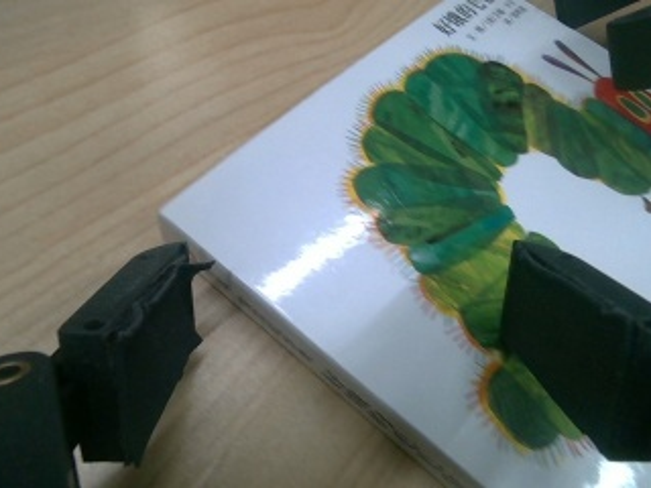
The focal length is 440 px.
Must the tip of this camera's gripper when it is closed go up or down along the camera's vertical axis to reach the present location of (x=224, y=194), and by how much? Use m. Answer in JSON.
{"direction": "up", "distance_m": 0.020}

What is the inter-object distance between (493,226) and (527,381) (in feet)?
0.15

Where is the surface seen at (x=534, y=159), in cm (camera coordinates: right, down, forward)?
(6.5, -2.7, 14.1)

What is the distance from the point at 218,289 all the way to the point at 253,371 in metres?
0.02

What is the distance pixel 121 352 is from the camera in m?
0.06

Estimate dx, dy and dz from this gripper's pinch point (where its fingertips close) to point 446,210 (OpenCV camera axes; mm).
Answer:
(29, -17, 9)

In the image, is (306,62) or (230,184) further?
(306,62)

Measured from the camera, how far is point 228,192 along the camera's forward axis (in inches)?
4.39

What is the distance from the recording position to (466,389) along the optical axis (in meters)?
0.10

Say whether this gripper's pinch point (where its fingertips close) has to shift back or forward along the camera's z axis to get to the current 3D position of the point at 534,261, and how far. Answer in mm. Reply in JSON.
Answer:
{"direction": "back", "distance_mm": 30}

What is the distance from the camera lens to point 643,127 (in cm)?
16.2

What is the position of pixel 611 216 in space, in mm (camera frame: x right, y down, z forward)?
(86, -8, 137)

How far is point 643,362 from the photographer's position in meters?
0.06

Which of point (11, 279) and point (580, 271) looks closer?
point (580, 271)

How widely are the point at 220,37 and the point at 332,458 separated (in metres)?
0.14

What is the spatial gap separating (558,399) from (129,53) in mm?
157

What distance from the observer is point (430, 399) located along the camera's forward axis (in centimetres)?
9.8

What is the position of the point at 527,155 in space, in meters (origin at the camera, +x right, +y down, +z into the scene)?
(0.063, -0.028, 0.142)

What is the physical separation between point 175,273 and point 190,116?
0.08 meters

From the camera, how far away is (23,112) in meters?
0.13

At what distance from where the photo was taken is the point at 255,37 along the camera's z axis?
164 mm

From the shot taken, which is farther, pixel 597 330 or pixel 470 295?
pixel 470 295

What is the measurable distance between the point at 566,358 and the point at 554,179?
0.08 metres

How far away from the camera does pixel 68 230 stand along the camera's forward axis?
0.11 m

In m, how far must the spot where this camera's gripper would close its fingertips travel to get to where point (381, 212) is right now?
0.02

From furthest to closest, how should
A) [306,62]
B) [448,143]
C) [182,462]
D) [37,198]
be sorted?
[306,62], [448,143], [37,198], [182,462]

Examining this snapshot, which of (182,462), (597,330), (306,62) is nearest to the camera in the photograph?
(597,330)
